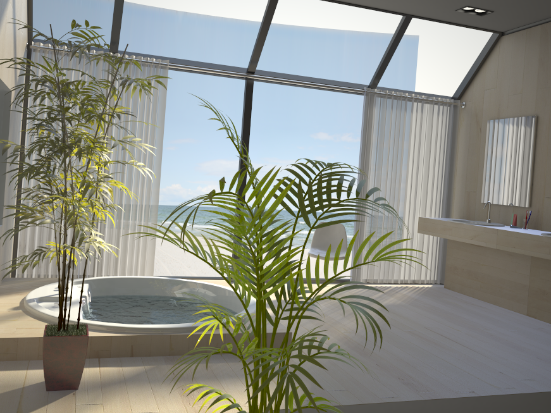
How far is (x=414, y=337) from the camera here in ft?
13.5

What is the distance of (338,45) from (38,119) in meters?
14.5

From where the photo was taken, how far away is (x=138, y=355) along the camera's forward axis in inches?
127

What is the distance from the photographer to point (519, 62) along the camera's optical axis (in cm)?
554

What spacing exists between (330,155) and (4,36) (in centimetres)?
1331

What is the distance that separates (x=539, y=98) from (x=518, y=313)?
201 cm

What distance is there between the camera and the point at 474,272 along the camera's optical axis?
5.84 meters

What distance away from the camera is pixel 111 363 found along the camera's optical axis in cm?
307

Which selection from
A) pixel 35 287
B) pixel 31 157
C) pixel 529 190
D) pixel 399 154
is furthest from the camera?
pixel 399 154

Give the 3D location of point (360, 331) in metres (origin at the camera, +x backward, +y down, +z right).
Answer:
(-4.18, 0.91, 0.63)

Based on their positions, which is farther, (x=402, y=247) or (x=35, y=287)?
(x=402, y=247)

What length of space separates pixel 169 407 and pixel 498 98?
15.5 feet

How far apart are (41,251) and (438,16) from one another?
14.2ft

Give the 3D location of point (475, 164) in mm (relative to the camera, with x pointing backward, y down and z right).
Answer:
(-6091, -461, 2164)

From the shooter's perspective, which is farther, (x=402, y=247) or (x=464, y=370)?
(x=402, y=247)

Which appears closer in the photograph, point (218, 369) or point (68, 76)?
point (218, 369)

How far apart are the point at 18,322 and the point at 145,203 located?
2111 mm

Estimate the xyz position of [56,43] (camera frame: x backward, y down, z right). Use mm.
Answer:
(-2493, -737, -993)

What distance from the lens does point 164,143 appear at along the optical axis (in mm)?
15470

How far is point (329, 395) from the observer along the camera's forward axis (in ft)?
9.44

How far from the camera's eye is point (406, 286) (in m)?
6.18

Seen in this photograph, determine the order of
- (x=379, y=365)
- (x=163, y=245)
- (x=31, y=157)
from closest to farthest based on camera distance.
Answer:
1. (x=379, y=365)
2. (x=31, y=157)
3. (x=163, y=245)

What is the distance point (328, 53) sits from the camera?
16.1 metres
